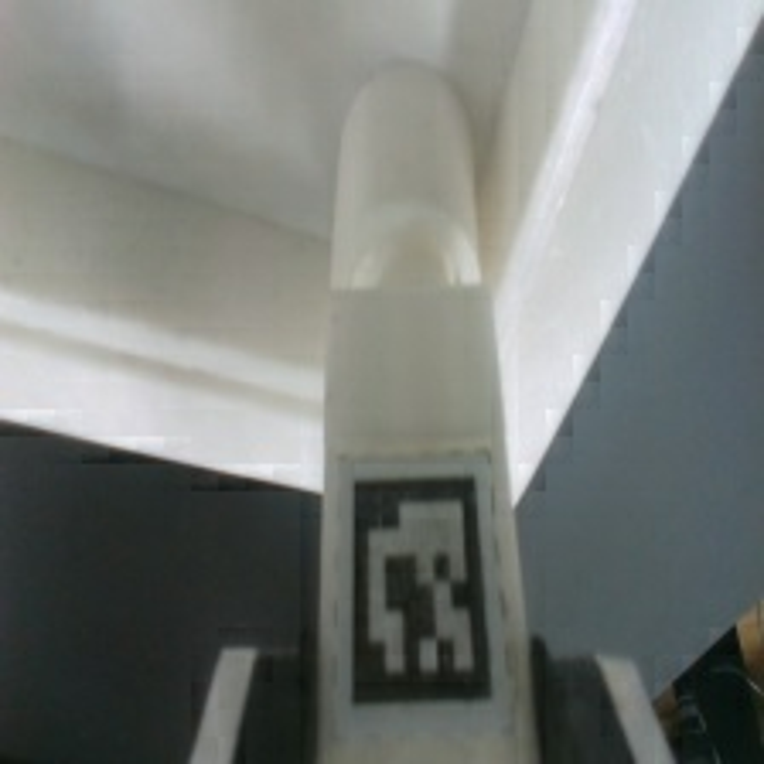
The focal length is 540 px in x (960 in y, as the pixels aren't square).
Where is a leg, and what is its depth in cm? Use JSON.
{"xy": [417, 410], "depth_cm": 7.8}
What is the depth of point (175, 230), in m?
0.132
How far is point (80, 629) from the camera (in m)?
0.263
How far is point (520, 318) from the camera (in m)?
0.120
